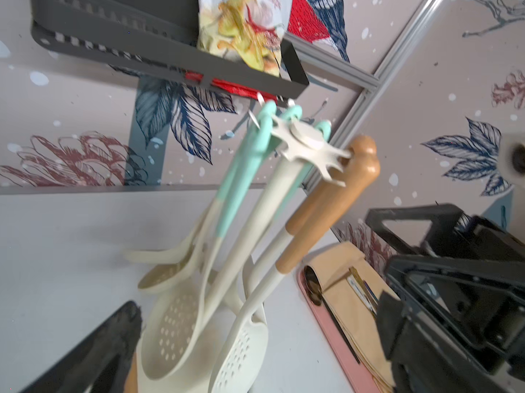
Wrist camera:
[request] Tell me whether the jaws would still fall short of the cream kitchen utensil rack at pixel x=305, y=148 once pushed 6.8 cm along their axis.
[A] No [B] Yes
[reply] B
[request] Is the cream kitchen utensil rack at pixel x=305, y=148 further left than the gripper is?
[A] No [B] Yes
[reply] A
